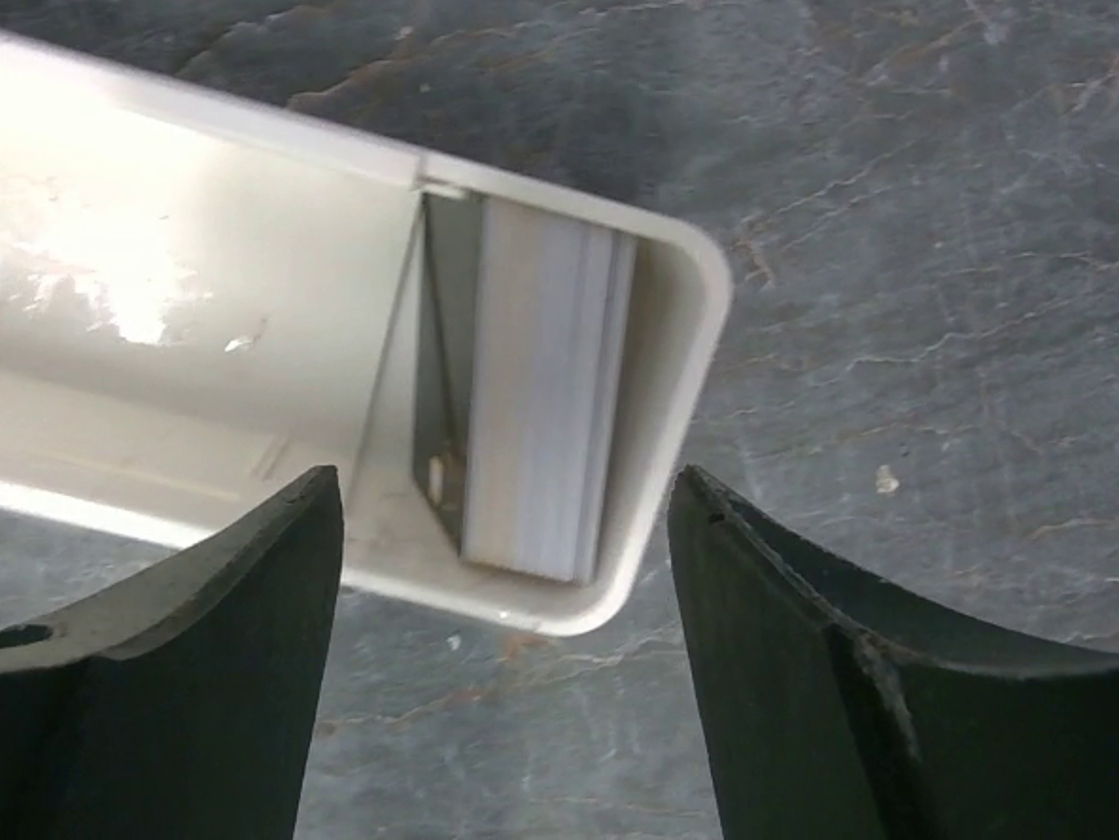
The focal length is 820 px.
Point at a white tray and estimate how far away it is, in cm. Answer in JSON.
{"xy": [68, 271], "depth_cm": 22.0}
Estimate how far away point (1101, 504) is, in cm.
25.9
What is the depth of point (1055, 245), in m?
0.23
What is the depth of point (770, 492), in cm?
25.2
